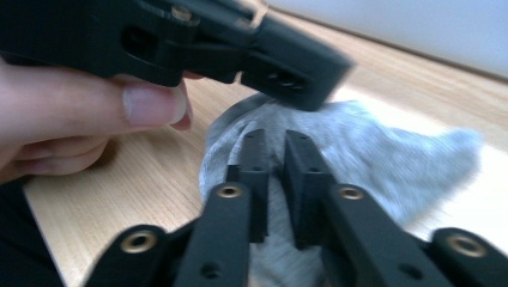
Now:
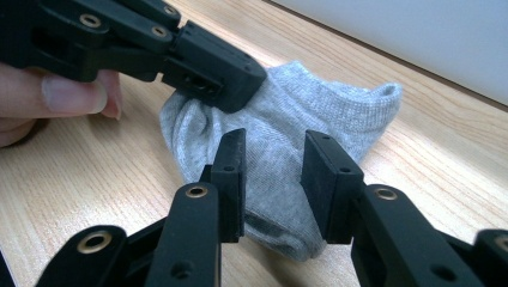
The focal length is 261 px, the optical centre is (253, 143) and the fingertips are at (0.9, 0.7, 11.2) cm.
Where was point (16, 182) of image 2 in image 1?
[68, 207]
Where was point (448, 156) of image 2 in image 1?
[498, 154]
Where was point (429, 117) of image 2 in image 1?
[470, 114]
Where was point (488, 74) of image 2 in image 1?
out of view
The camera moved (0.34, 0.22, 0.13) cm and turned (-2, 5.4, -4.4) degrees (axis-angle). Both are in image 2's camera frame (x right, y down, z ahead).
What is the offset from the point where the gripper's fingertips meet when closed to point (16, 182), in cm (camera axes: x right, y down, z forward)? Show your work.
Same point in image 1: (68, 207)
Lens distortion: small
With the camera's turn undone = (68, 207) rotated by (2, -5.4, 4.4) degrees = (25, 186)
Parallax in x = 25 − 16 = 9 px, too small to triangulate
Estimated depth ≈ 12.3 cm
Right of the camera = (x − centre x) × depth ÷ focal length = (16 − 253) × 12.3 ÷ 261 = -11.2 cm
Down from the camera = (y − centre y) × depth ÷ focal length = (182 − 143) × 12.3 ÷ 261 = 1.8 cm
Offset = (right, down, depth) − fingertips = (-11.2, 1.8, 12.3) − (0.9, 0.7, 11.2) = (-12.1, 1.1, 1.1) cm
Between the fingers? no
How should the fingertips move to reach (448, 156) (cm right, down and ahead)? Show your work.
Same point in image 1: (498, 154)
Lens distortion: small
With the camera's turn undone = (498, 154) rotated by (2, -5.4, 4.4) degrees = (454, 161)
Parallax in x = 454 − 448 = 6 px, too small to triangulate
Estimated depth ≈ 12.1 cm
Right of the camera = (x − centre x) × depth ÷ focal length = (448 − 253) × 12.1 ÷ 261 = 9.0 cm
Down from the camera = (y − centre y) × depth ÷ focal length = (156 − 143) × 12.1 ÷ 261 = 0.6 cm
Offset = (right, down, depth) − fingertips = (9.0, 0.6, 12.1) − (0.9, 0.7, 11.2) = (8.1, -0.1, 0.9) cm
Between the fingers? no
